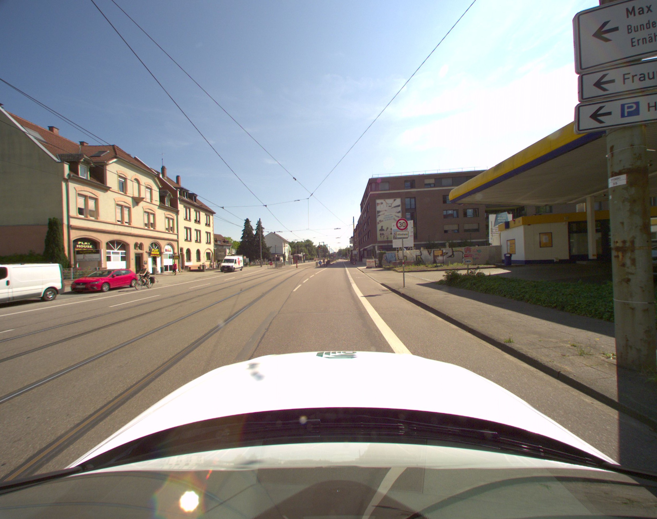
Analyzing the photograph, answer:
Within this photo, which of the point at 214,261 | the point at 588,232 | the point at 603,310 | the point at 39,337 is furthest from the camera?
the point at 214,261

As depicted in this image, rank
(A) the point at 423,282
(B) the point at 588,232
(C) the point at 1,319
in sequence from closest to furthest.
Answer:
1. (C) the point at 1,319
2. (A) the point at 423,282
3. (B) the point at 588,232

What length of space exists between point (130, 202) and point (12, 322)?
86.0 ft

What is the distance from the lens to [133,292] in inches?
613

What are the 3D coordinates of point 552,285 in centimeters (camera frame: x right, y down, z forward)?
(664, 84, 745)

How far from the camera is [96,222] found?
2390 centimetres

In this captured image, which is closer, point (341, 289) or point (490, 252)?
point (341, 289)

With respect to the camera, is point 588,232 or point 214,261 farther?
point 214,261

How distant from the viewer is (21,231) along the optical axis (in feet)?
68.1

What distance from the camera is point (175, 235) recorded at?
3640 centimetres

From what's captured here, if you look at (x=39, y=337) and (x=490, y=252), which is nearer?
(x=39, y=337)

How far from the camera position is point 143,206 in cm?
3034

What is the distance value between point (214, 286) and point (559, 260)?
77.8 ft

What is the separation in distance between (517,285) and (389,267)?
66.0ft

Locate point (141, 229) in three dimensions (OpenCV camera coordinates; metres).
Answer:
(-23.20, -3.36, 29.73)

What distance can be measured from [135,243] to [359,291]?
3010 cm

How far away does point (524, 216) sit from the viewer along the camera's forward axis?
17922 millimetres

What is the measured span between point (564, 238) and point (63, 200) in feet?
130

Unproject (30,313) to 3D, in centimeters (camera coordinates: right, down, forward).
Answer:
(-1124, 203, 914)

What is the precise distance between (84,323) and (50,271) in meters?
10.1

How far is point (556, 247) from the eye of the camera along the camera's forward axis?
1736 cm

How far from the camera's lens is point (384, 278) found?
18.1 m

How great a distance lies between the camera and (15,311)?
10.0 m
